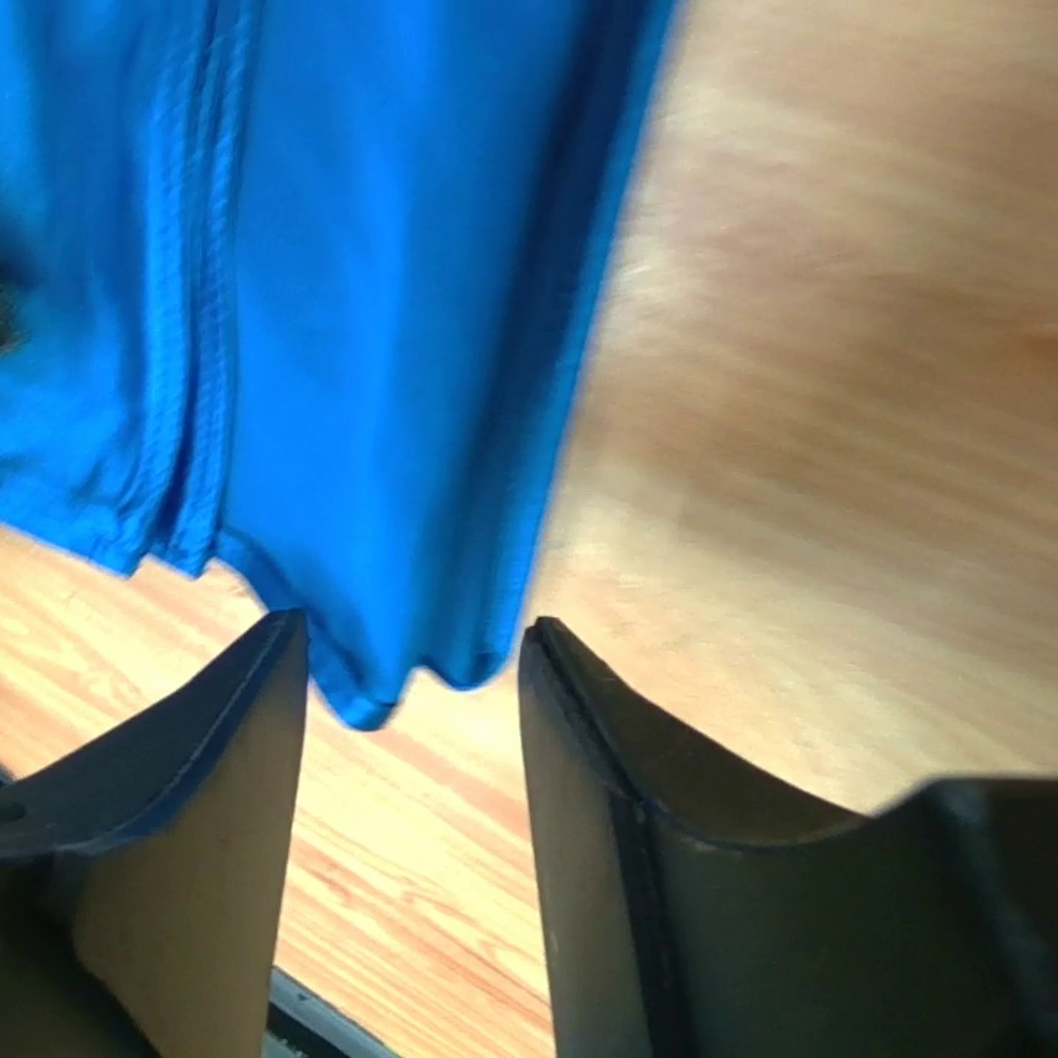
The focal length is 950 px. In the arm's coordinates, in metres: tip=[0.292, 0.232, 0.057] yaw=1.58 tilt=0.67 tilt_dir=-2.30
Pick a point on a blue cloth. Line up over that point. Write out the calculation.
Blue cloth: at (282, 188)
Spot straight below the gripper: (506, 544)
Offset right in the image ≈ -0.045 m
Offset up in the image ≈ 0.061 m
Image right, in the arm's axes = (cos(yaw), sin(yaw)) = (cos(1.58), sin(1.58)) = (-0.009, 1.000)
Image up, in the arm's axes = (-sin(yaw), cos(yaw)) = (-1.000, -0.009)
Move = offset right · image right + offset up · image up = -0.045 · (-0.009, 1.000) + 0.061 · (-1.000, -0.009) = (-0.061, -0.046) m
Goal = tip + move = (0.292, 0.232) + (-0.061, -0.046) = (0.231, 0.186) m
Length of the move = √((-0.061)² + (-0.046)²) = 0.076 m
Lined up to begin with (within 0.02 m)? 0.076 ≥ 0.02, so no
